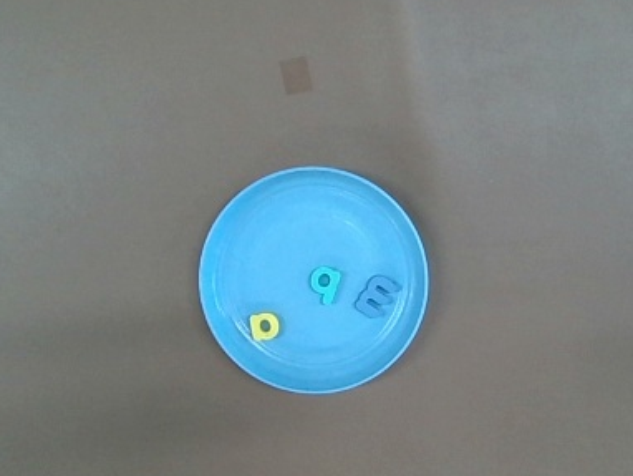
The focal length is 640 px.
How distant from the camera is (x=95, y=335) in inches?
23.29

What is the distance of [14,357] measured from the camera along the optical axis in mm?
598

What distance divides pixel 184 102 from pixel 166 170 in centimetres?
6.1

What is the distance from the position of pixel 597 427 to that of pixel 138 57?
528 millimetres

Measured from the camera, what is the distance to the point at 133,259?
1.914 ft

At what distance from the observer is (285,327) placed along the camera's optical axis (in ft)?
1.89

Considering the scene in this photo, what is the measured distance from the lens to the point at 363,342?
571 mm

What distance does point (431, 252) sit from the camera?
568 mm

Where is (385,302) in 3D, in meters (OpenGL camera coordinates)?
(0.061, -0.057, -0.566)

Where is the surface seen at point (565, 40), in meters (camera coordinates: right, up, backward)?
(0.215, 0.169, -0.544)

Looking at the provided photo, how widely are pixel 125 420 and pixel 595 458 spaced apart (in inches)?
17.23

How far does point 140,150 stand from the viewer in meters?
0.57

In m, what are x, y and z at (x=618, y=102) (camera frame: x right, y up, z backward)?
(0.263, 0.118, -0.546)

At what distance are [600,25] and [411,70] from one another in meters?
0.17

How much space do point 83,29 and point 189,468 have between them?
404 mm

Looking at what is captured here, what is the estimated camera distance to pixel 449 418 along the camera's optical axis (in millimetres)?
579

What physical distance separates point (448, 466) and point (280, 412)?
163mm

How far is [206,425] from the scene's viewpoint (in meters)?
0.59
